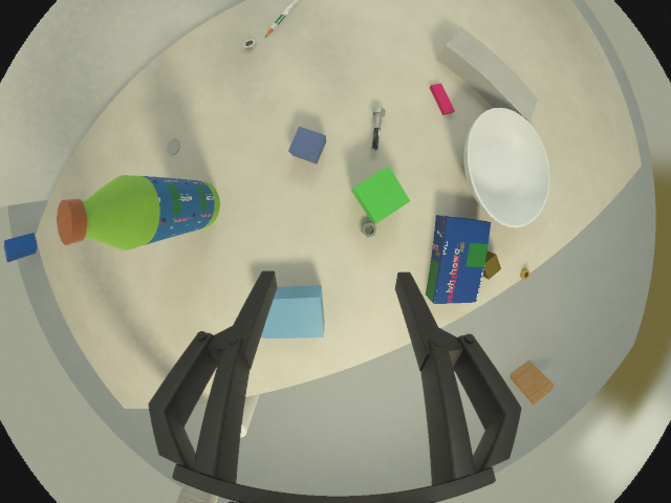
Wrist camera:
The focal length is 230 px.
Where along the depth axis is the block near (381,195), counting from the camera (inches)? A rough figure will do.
9 in
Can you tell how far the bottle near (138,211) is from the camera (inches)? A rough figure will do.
5 in
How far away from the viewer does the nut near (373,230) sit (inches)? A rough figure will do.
11 in
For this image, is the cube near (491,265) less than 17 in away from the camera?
Yes
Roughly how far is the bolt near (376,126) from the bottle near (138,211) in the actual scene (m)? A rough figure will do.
0.25 m
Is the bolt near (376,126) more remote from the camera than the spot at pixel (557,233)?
No
